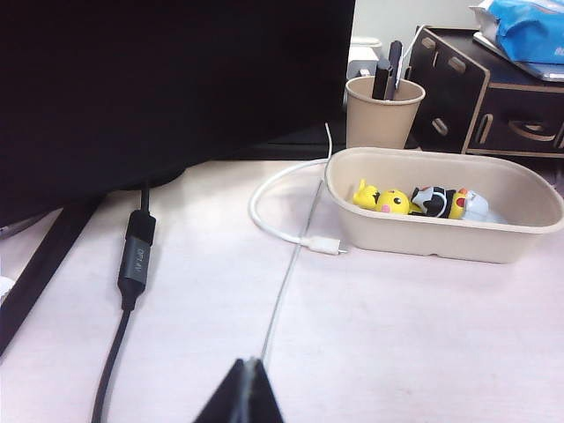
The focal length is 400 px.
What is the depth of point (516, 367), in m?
0.248
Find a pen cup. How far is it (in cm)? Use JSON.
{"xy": [376, 122], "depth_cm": 37.6}
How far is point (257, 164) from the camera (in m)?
0.444
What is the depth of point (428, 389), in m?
0.234
